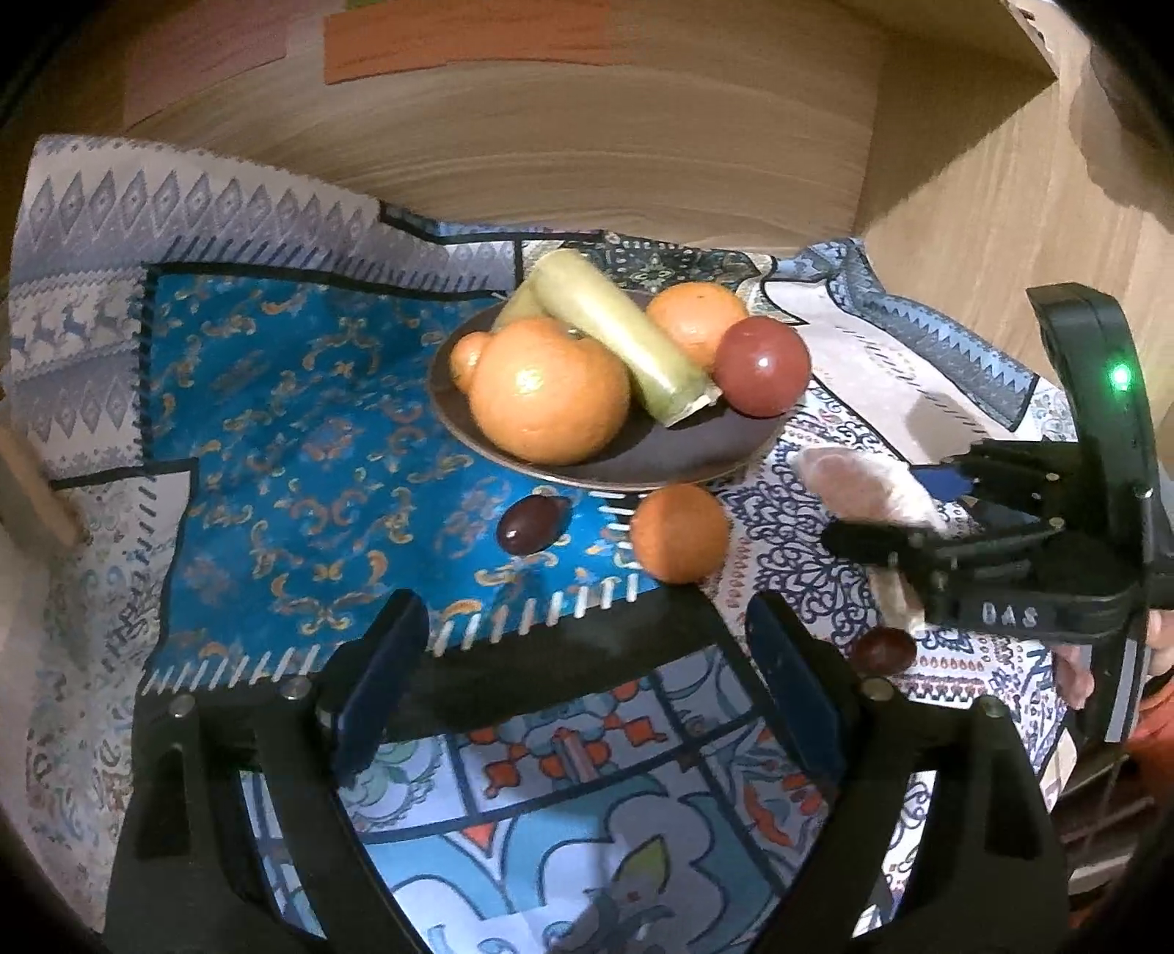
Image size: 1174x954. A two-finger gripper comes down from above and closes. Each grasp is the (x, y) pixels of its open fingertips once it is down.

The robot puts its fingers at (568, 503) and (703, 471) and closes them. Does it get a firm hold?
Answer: No

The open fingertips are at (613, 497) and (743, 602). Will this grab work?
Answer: No

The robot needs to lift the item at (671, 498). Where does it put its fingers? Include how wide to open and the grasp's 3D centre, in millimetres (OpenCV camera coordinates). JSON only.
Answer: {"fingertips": [[582, 550], [757, 537]], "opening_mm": 70, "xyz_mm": [33, 27, 167]}

